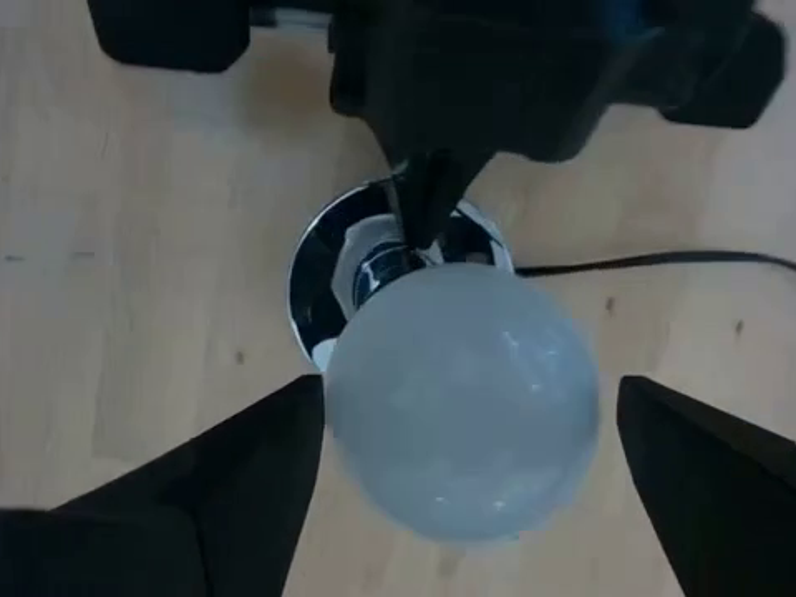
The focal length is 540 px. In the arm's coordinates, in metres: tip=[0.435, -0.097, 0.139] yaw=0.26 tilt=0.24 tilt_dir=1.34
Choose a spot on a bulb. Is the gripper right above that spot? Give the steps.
Bulb: at (463, 372)
Going straight down, the gripper lands at: (468, 392)
Error right in the image ≈ -0.003 m
Error up in the image ≈ 0.006 m
Image right, in the arm's axes = (cos(yaw), sin(yaw)) = (cos(0.26), sin(0.26)) = (0.966, 0.257)
Image up, in the arm's axes = (-sin(yaw), cos(yaw)) = (-0.257, 0.966)
Move = error right × image right + error up × image up = -0.003 × (0.966, 0.257) + 0.006 × (-0.257, 0.966) = (-0.004, 0.005) m
Target = tip + move = (0.435, -0.097) + (-0.004, 0.005) = (0.431, -0.092) m
Distance to move = √((-0.004)² + 0.005²) = 0.006 m
Lined up (within 0.02 m)? 0.006 < 0.02, so yes
